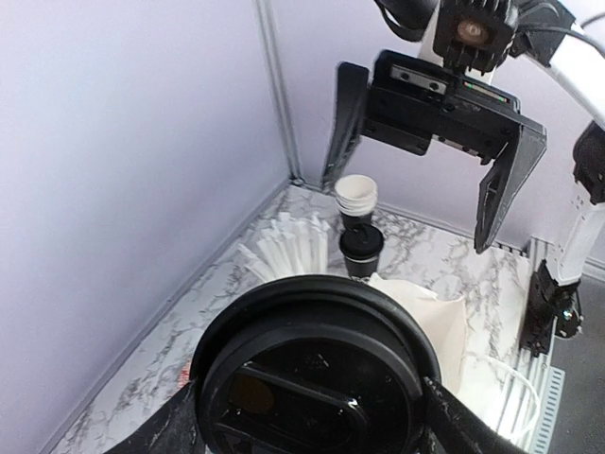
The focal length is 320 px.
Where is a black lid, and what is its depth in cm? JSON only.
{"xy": [362, 241], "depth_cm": 59.6}
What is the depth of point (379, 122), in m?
0.21
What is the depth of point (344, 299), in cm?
9.4
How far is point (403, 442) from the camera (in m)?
0.08
